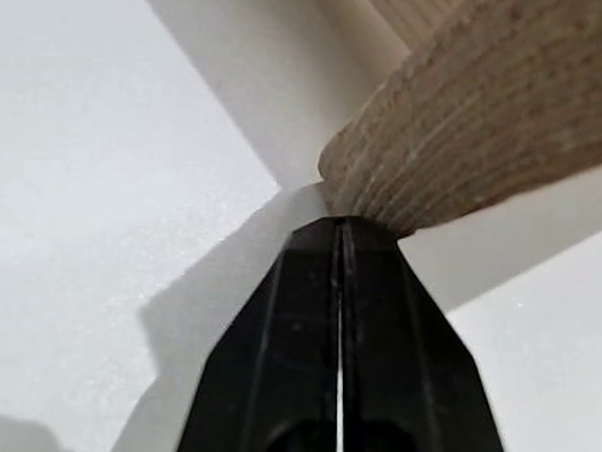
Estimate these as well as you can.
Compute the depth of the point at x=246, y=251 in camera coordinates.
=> Around 96 millimetres
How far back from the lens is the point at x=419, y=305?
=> Around 63 millimetres
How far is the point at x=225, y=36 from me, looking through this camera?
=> Around 113 millimetres
